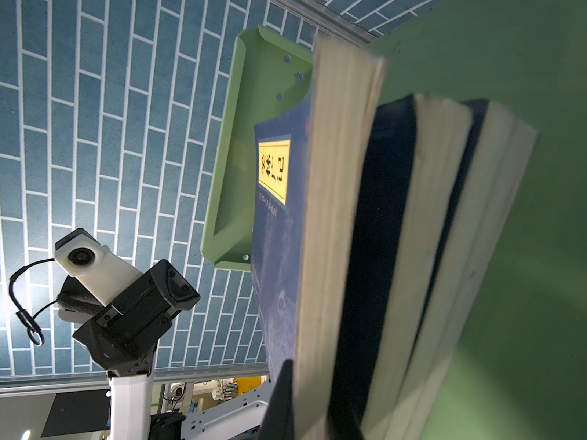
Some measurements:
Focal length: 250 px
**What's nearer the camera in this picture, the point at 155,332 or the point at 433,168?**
The point at 433,168

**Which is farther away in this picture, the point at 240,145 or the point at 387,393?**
The point at 240,145

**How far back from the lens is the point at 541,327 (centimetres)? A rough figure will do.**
7 cm

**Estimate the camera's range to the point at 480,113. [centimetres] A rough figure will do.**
7 cm

